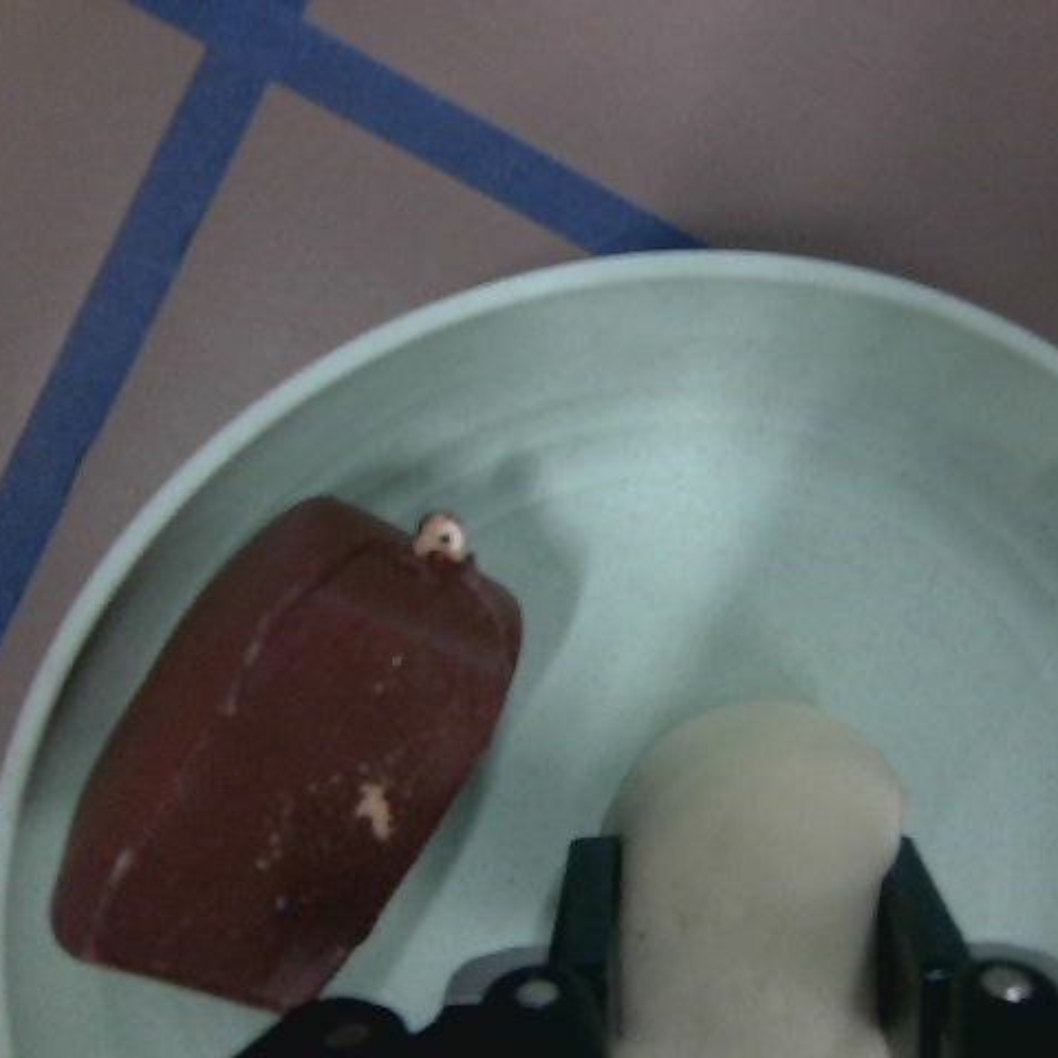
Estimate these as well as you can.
the dark reddish-brown bun @ (283, 796) physical width: 4.0 cm
camera range to the pale cream bun @ (763, 847): 13.6 cm
the dark reddish-brown bun @ (283, 796) length: 5.7 cm
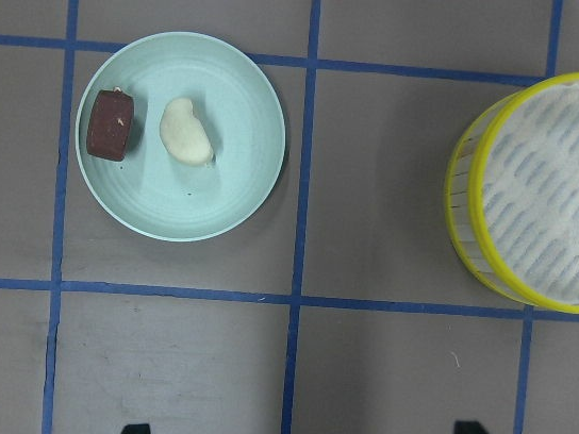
the cream bun @ (186, 132) physical width: 4.0 cm
camera range to the brown bun @ (112, 124): 44.9 cm
the cream bun @ (186, 132) length: 6.3 cm
